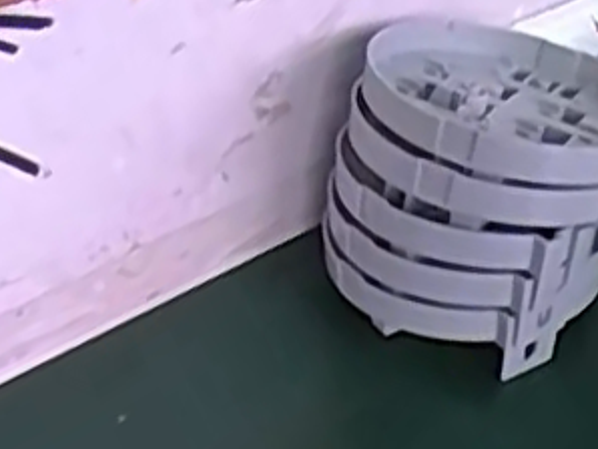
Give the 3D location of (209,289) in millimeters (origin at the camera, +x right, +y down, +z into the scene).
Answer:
(-34, 25, 443)

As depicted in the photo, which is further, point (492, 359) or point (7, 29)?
point (492, 359)

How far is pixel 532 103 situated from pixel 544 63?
36 millimetres

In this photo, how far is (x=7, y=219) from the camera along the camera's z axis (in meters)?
0.369

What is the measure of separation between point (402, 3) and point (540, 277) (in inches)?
5.21

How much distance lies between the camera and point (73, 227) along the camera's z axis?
387mm

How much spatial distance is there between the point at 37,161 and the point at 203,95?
0.063 meters

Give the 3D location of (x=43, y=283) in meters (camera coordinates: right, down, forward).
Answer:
(-0.084, 0.020, 0.391)

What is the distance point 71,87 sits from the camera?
36.0 cm

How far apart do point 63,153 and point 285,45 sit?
9.1cm

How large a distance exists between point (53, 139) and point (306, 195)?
12.0 cm

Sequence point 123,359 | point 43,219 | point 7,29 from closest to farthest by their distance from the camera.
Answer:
point 7,29
point 43,219
point 123,359

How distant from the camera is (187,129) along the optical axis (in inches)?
15.77

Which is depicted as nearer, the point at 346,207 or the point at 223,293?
the point at 346,207

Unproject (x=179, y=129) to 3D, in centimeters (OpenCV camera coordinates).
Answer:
(-4.0, -3.2, 39.8)

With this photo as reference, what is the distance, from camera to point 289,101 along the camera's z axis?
426mm

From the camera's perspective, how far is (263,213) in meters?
0.445

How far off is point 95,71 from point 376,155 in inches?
3.90

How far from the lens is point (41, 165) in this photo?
1.205 ft

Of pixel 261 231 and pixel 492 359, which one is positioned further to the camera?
pixel 261 231

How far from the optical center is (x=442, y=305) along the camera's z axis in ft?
1.296

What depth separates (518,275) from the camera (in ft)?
1.239

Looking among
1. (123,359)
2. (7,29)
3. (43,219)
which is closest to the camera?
(7,29)
